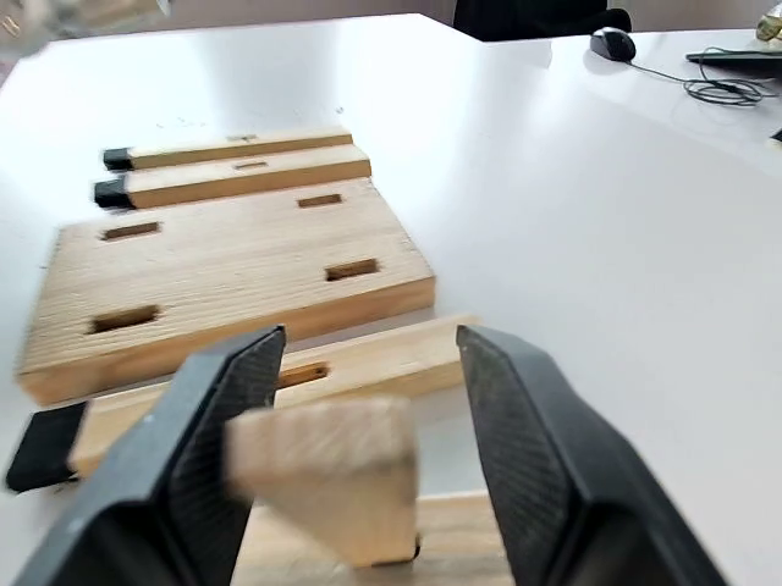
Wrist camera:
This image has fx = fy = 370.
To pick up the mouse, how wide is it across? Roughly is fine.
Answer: Best guess: 6 cm.
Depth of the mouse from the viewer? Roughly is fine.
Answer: The camera is 66 cm from the mouse.
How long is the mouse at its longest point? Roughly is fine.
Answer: Probably 9 cm.
